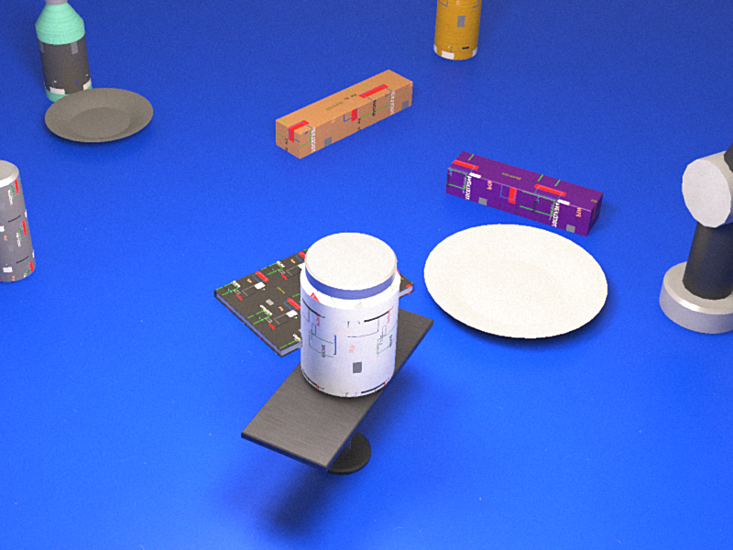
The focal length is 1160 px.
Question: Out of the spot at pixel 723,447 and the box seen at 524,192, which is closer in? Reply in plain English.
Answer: Should be the spot at pixel 723,447.

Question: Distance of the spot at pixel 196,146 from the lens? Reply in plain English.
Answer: Depth: 1.55 m.

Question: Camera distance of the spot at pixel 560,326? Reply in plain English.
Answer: 1.25 m.

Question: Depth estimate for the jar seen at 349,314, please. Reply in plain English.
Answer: Estimated at 0.96 m.

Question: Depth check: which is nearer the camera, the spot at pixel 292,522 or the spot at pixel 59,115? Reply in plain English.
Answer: Closer: the spot at pixel 292,522

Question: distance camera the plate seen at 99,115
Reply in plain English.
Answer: Looks like 1.59 m.

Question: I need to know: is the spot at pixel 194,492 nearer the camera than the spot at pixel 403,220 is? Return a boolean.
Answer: True

